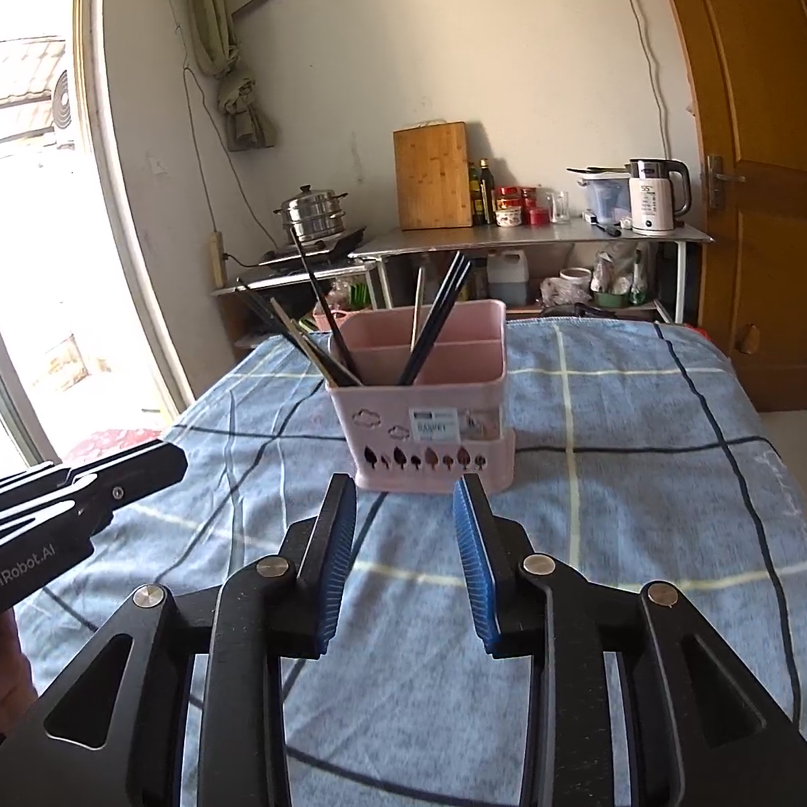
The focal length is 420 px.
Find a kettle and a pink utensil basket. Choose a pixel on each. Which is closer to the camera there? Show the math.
Kettle: pixel (649, 175), depth ≈ 95.9 cm
Pink utensil basket: pixel (413, 440), depth ≈ 34.4 cm
Depths: 34.4 < 95.9
Closer to the camera: pink utensil basket
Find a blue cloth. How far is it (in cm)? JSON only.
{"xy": [649, 470], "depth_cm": 31.7}
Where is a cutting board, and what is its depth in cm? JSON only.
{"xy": [432, 153], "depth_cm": 148.2}
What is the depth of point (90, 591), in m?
0.285
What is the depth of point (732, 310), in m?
1.117
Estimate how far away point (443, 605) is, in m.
0.257
